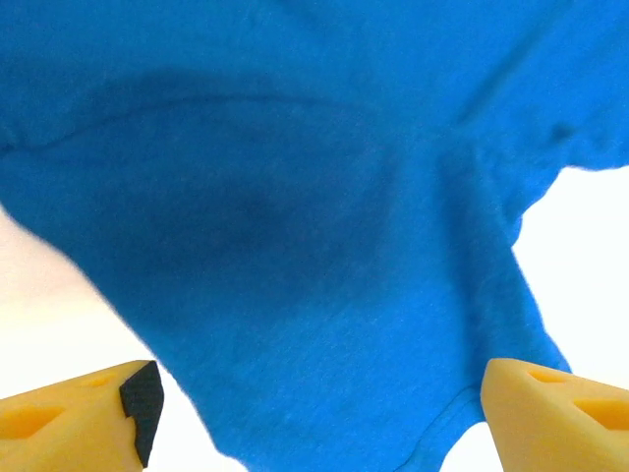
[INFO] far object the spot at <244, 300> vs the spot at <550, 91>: the spot at <550, 91>
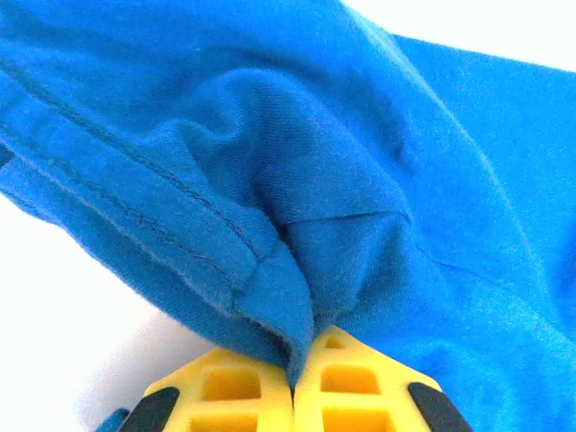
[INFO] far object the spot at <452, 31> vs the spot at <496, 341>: the spot at <452, 31>
